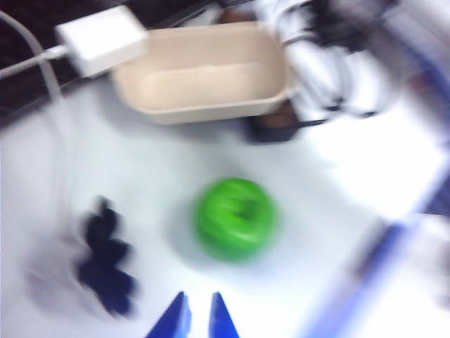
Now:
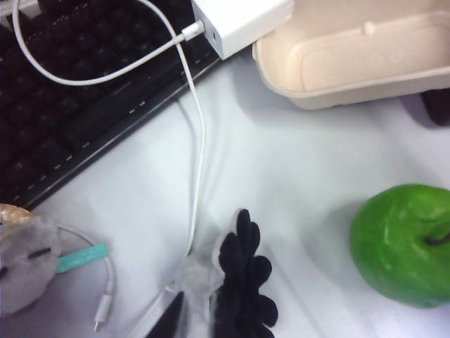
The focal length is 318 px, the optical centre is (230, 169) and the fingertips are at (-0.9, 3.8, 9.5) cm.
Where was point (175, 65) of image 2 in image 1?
[40, 77]
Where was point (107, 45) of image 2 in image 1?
out of view
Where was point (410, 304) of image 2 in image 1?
[231, 262]
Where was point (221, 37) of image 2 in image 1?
[87, 58]
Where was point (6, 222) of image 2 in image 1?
out of view
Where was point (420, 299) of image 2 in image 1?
[237, 253]
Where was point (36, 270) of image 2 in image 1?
out of view
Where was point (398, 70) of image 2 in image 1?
[225, 99]
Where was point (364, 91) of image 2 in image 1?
[202, 113]
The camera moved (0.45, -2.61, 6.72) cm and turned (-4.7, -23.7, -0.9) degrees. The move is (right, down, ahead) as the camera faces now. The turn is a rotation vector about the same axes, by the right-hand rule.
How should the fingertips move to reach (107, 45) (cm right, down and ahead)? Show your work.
Same point in image 1: out of view, so can't triangulate
Depth ≈ 26.1 cm
Right of the camera = (x - centre x) · depth / focal length = (107 - 230) · 26.1 / 318 = -10.1 cm
Down from the camera = (y - centre y) · depth / focal length = (45 - 169) · 26.1 / 318 = -10.2 cm
Offset = (right, down, depth) - fingertips = (-10.1, -10.2, 26.1) - (-0.9, 3.8, 9.5) = (-9.2, -14.0, 16.6) cm
If I closed now, would that point be between the fingertips? no
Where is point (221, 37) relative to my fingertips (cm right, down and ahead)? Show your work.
Same point in image 1: (87, 58)
Lens distortion: small
With the camera's turn undone = (87, 58) rotated by (4.7, 23.7, 0.9) degrees = (227, 38)
Shift in x = 227 - 221 = 6 px, too small to triangulate
Depth ≈ 23.9 cm
Right of the camera = (x - centre x) · depth / focal length = (221 - 230) · 23.9 / 318 = -0.7 cm
Down from the camera = (y - centre y) · depth / focal length = (37 - 169) · 23.9 / 318 = -9.9 cm
Offset = (right, down, depth) - fingertips = (-0.7, -9.9, 23.9) - (-0.9, 3.8, 9.5) = (0.2, -13.7, 14.4) cm
If I closed now, would that point be between the fingertips? no
